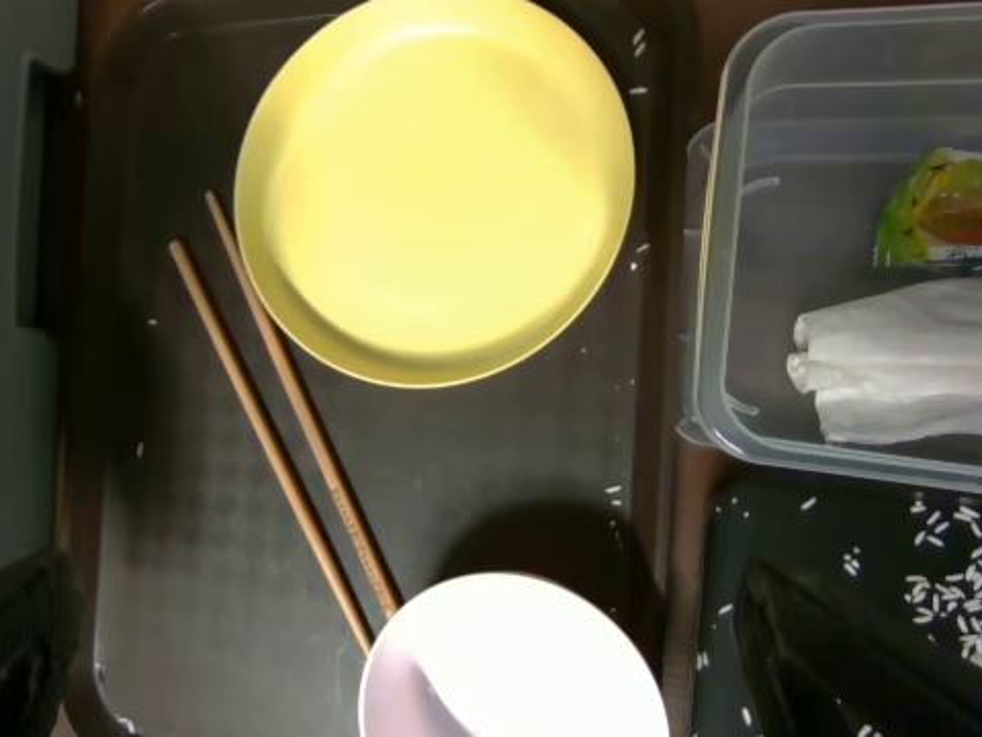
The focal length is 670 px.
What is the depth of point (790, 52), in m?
0.200
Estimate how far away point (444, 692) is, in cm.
30.4
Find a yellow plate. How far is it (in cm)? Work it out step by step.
Location: (434, 166)
Opposite edges: (236, 193), (631, 193)
Size in pixels = 631 - 236 = 395 px
True size ~ 18.5 cm
Distance = focal length * true size / size in pixels = 670 * 18.5 / 395 = 31.4 cm
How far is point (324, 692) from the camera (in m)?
0.322
